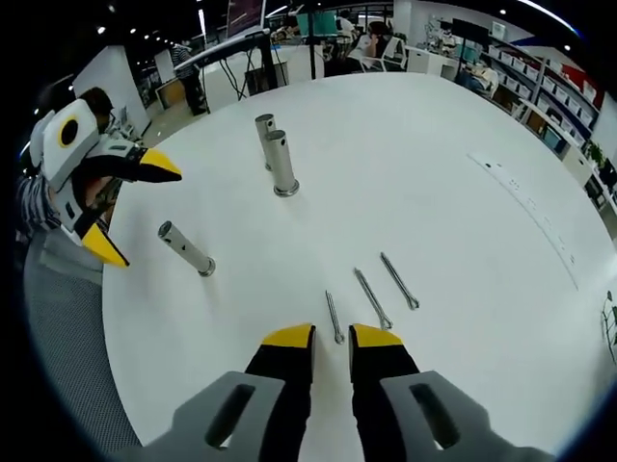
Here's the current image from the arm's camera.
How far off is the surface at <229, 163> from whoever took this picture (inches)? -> approx. 9.5 in
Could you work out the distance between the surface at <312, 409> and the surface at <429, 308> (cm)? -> approx. 11.1 cm
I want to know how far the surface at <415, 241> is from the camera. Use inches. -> approx. 6.4 in
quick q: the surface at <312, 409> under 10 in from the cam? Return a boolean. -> true
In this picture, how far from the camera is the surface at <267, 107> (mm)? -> approx. 341 mm
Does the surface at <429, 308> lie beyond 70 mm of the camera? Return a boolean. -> true
